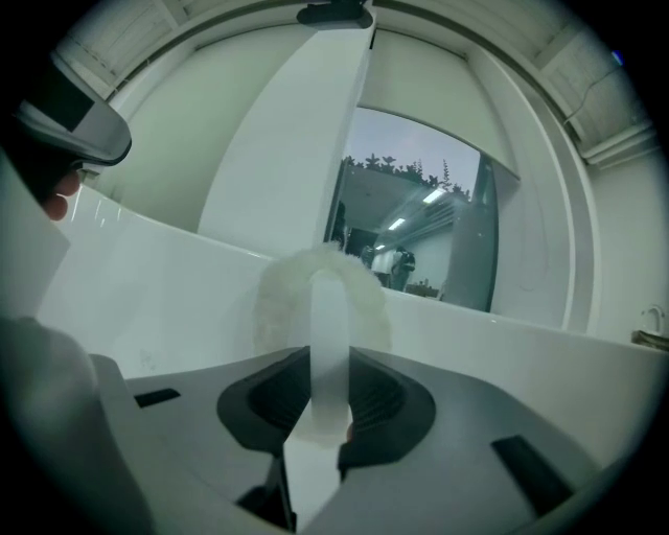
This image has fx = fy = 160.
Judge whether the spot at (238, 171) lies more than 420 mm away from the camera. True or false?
False
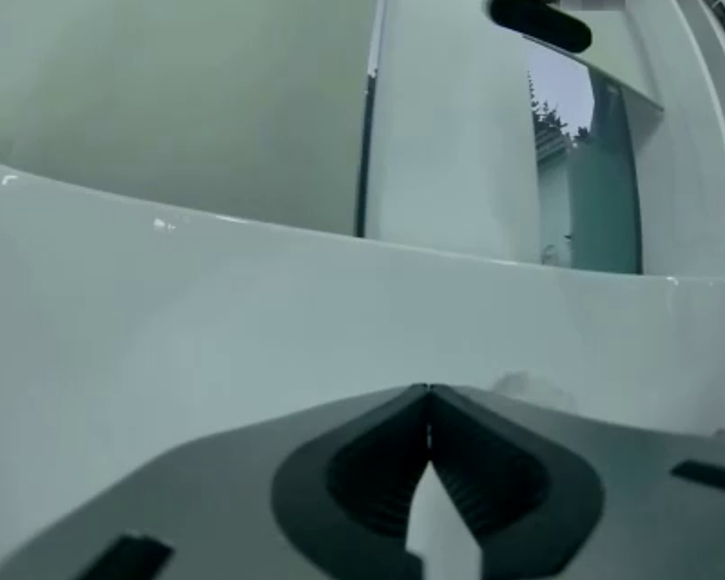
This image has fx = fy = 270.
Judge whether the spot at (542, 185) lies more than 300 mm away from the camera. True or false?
True
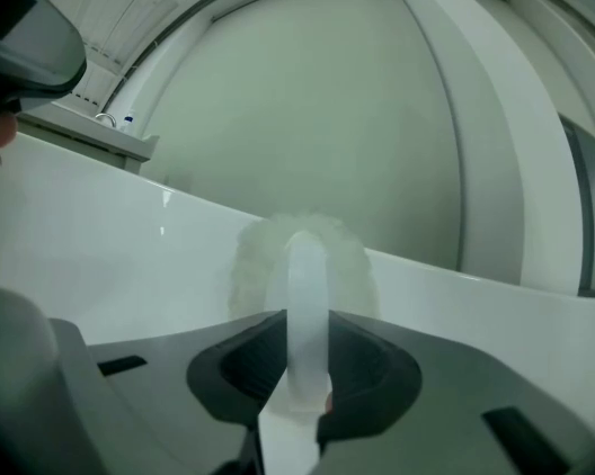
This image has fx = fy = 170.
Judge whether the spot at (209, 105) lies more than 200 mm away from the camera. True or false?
True
